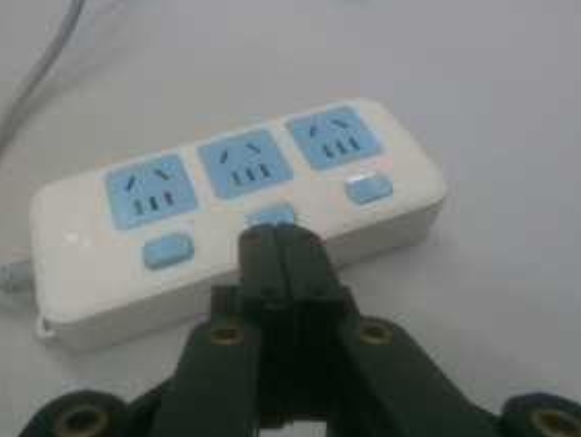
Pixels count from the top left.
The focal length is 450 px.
Of the power strip at (236, 216) and the spot at pixel (94, 146), the camera is closer to the power strip at (236, 216).
Of the spot at pixel (460, 340) and the spot at pixel (71, 266), the camera is closer to the spot at pixel (71, 266).
Of the spot at pixel (60, 336) and the spot at pixel (309, 394), the camera is closer to the spot at pixel (309, 394).
Of the spot at pixel (338, 114) and the spot at pixel (7, 392), the camera is closer to the spot at pixel (7, 392).
The spot at pixel (309, 394) lies at a distance from the power strip at (236, 216) of about 10.4 centimetres.
